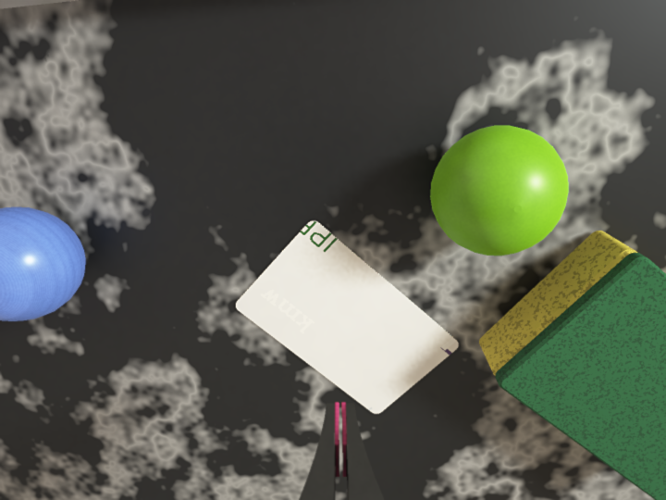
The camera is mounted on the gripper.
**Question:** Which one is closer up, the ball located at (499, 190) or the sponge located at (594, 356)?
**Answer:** The ball

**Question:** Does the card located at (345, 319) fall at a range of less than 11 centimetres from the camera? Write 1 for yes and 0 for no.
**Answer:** 0

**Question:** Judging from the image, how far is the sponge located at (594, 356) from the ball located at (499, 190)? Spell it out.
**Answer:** Eight centimetres

